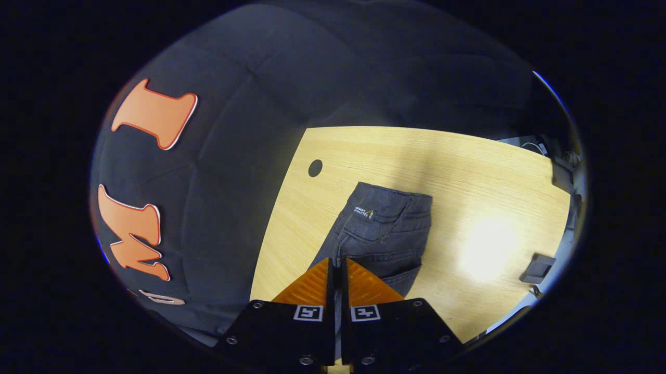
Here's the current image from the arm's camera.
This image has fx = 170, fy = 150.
Prompt: what is distance of pixel x=322, y=302 to the camera
Use centimetres. Format: JSON
Response: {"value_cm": 7.2}

Prompt: Which is further into the scene, pixel x=300, y=282 or pixel x=423, y=173? Format: JSON
Response: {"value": "pixel x=423, y=173"}

Prompt: how about pixel x=227, y=148, is it farther than 90 cm from the camera
Format: JSON
Response: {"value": false}

Prompt: What is the depth value of pixel x=330, y=78? Use centimetres. Format: JSON
Response: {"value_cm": 46.3}

Prompt: Where along the depth axis is pixel x=217, y=202, counting from the camera? Use centimetres. Format: JSON
Response: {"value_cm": 38.6}

Prompt: What's the range from the camera to pixel x=277, y=248? Use centimetres. Format: JSON
Response: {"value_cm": 49.7}

Prompt: Measure how far pixel x=322, y=302 and pixel x=227, y=148 are from each other. Use centimetres. Format: JSON
Response: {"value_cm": 46.3}

